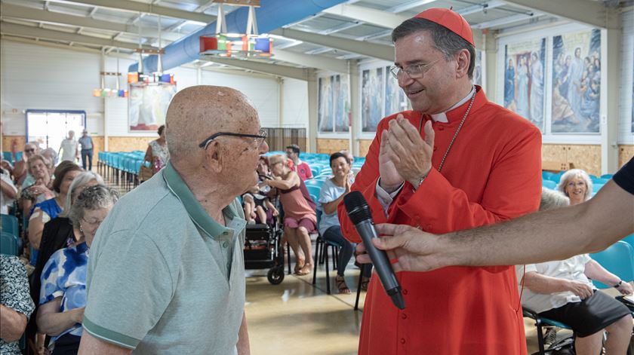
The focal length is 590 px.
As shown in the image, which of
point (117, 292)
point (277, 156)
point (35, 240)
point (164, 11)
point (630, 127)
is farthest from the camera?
point (164, 11)

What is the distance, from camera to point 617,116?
11.8 m

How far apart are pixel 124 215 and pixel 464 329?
0.94m

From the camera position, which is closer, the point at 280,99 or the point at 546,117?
the point at 546,117

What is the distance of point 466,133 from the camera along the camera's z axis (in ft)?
5.50

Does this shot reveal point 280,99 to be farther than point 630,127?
Yes

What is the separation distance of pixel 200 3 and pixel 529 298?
14.0 m

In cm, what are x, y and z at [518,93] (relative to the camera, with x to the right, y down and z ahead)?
(486, -201, 1421)

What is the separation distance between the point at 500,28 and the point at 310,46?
7.13m

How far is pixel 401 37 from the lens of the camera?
1678mm

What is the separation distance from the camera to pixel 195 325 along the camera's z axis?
4.23 ft

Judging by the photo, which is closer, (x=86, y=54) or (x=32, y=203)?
(x=32, y=203)

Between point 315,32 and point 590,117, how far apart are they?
7.72m

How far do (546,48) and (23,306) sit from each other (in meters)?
13.4

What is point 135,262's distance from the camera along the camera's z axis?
118 centimetres

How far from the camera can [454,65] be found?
166cm

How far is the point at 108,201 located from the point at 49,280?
1.48 feet

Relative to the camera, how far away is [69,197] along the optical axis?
3.62 metres

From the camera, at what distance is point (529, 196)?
1.53 meters

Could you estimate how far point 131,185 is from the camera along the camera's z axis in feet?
55.5

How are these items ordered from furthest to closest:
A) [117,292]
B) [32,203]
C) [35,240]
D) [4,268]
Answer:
[32,203] > [35,240] > [4,268] > [117,292]

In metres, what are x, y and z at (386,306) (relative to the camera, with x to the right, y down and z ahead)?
(0.20, 0.37, 1.68)

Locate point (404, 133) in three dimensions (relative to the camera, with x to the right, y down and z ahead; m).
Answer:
(0.21, -0.10, 1.39)
